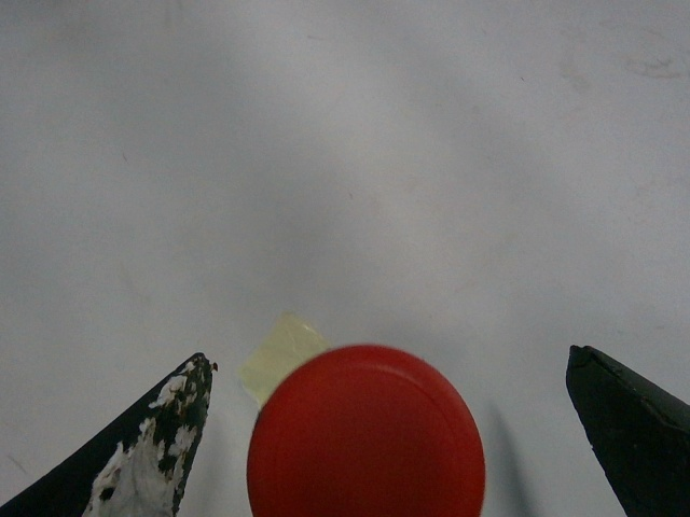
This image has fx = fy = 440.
The range from the camera to the spot at [348, 357] is 7 centimetres.
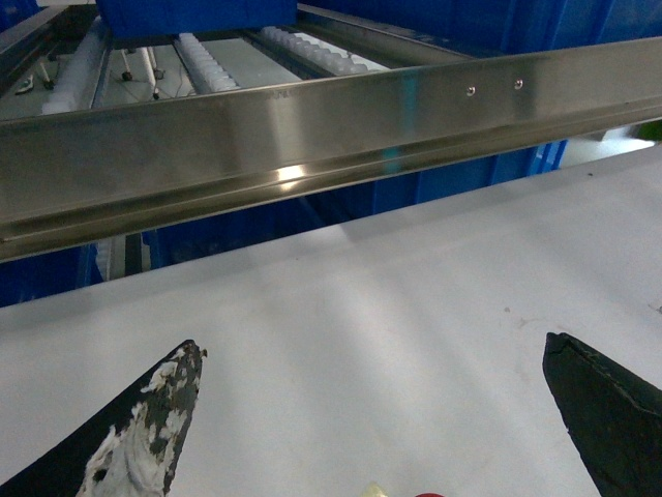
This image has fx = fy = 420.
The range from the camera to the spot at [635, 106] is 51 centimetres.
